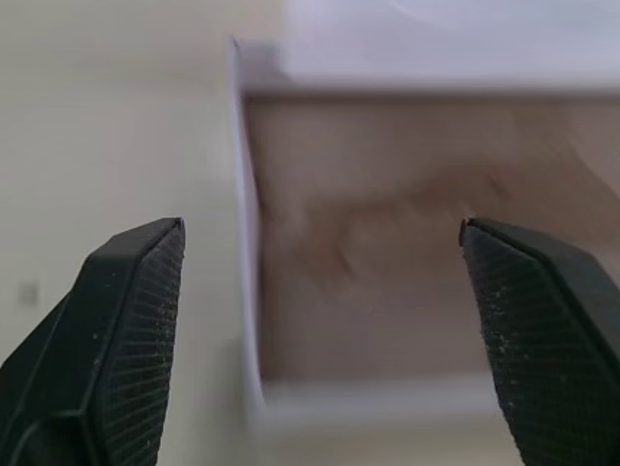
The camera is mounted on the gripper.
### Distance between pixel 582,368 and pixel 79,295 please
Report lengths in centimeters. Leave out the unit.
5.9

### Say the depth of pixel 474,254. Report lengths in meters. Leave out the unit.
0.098

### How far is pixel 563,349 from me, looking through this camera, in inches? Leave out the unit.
2.8

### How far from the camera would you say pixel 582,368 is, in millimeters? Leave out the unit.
68

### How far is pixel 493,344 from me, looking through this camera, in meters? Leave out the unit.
0.091

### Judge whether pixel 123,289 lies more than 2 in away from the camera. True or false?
True.

